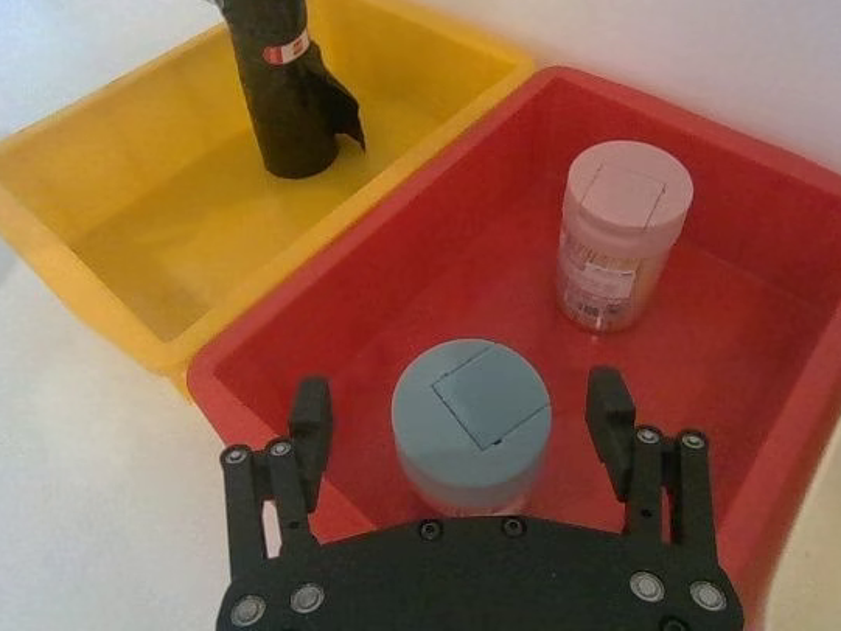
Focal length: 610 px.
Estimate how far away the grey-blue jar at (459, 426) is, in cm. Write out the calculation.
True size ≈ 4.7 cm
Edge pixels: (392, 426), (551, 426)
Size in the image = 551 − 392 = 159 px
Depth = focal length × true size / size in the image = 610 × 4.7 / 159 = 18.0 cm
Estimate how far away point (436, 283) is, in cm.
31.6
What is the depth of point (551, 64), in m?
0.350
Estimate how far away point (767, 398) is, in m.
0.267
